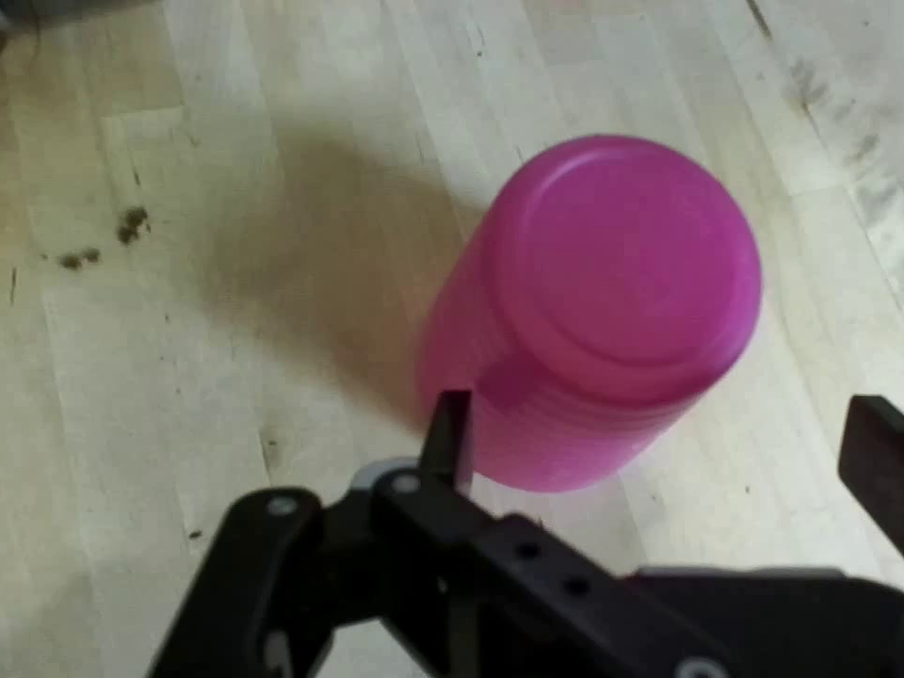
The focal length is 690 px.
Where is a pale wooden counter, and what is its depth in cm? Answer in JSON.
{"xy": [57, 405], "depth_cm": 18.4}
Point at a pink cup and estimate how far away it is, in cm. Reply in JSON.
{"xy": [623, 264], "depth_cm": 13.9}
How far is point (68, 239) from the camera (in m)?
0.197
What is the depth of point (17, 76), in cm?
20.7
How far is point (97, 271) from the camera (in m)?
0.196
